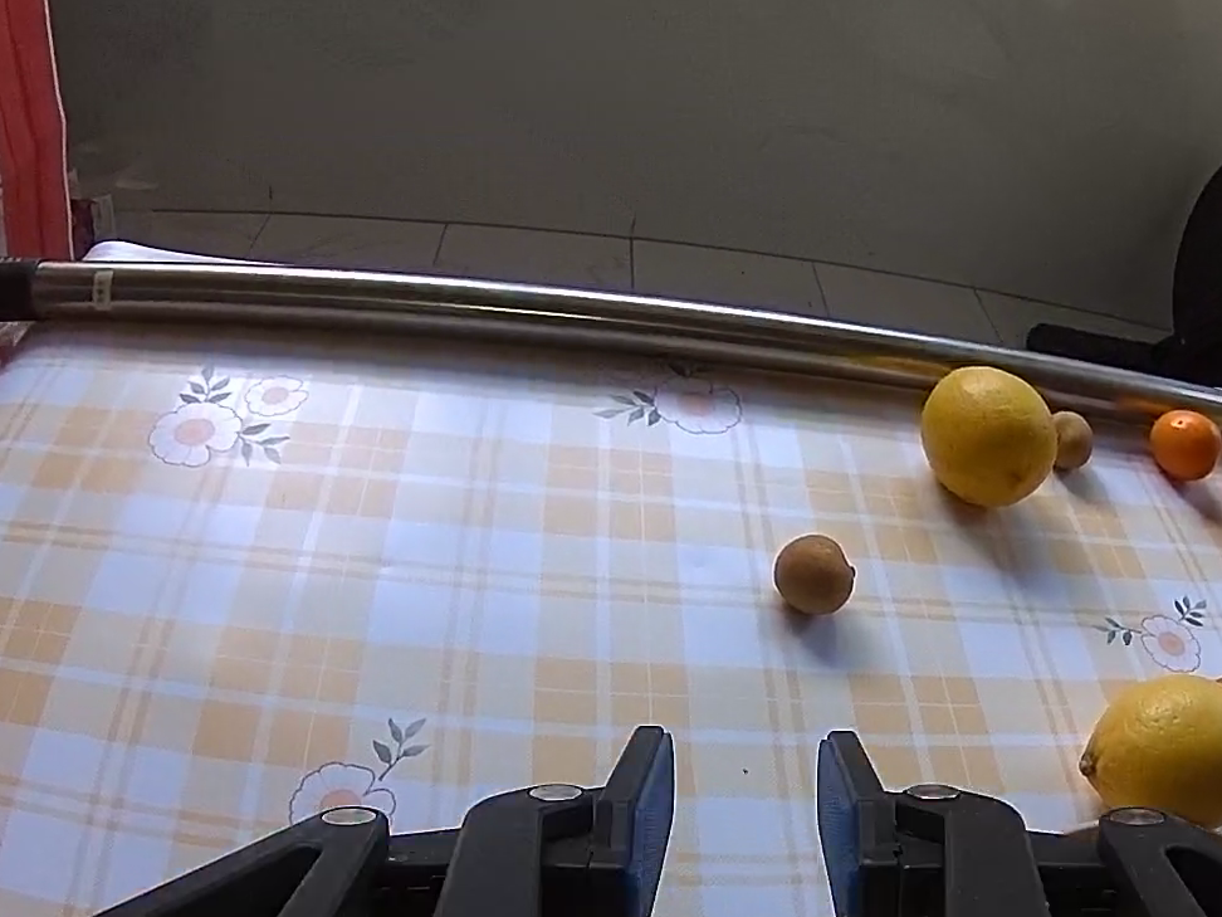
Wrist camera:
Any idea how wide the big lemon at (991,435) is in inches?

2.2

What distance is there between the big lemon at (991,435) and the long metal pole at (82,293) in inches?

16.3

